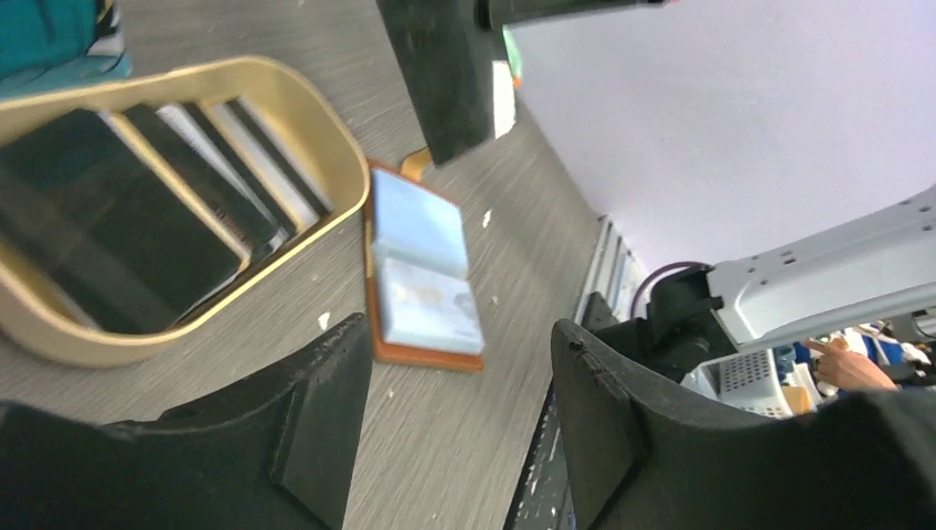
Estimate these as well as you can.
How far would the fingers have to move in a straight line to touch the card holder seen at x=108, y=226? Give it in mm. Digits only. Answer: 149
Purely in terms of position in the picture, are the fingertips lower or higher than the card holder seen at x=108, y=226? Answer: lower
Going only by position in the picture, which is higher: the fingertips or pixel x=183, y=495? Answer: the fingertips
